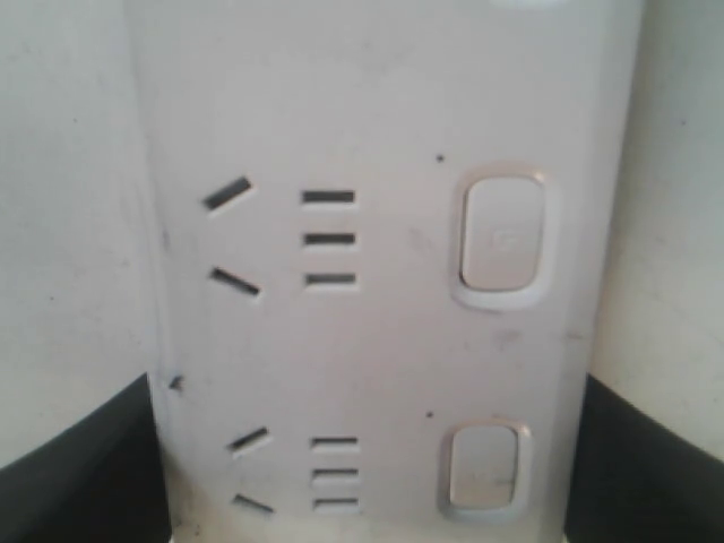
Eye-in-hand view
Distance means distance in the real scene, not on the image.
The vector from the point at column 382, row 232 to the point at column 505, row 411 has a length of 2.7cm.
The vector from the point at column 43, row 334 to the point at column 404, row 380 has a length of 7.5cm.
The vector from the point at column 710, row 423 to the point at column 359, row 348 has a length of 8.3cm.
